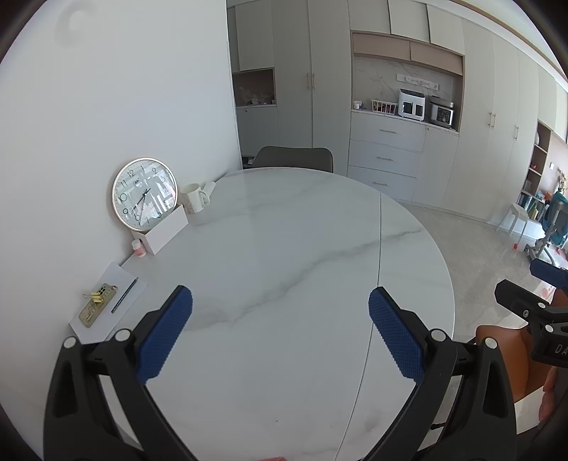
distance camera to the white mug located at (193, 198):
80.5 cm
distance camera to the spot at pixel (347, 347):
39.8 cm
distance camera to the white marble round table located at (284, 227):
73.9 cm
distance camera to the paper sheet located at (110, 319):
44.1 cm
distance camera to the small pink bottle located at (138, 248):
62.8 cm
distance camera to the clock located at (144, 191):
64.6 cm
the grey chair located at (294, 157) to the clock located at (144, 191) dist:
81.5 cm
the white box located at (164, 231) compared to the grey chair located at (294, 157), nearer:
The white box
